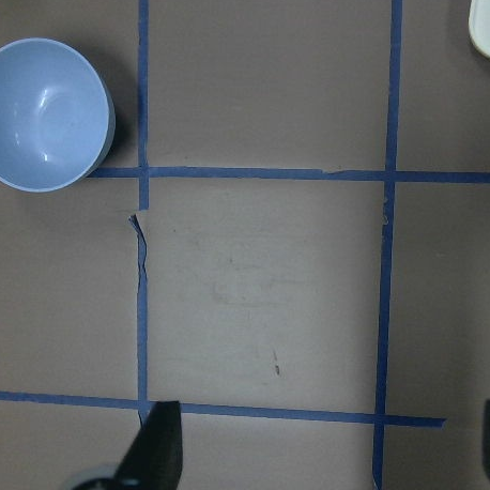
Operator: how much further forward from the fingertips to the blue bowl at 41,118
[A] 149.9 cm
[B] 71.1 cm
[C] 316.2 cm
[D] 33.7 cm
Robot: [D]
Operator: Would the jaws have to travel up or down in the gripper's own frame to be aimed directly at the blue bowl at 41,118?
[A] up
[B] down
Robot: [A]
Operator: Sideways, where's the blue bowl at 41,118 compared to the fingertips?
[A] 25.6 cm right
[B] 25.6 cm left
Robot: [B]
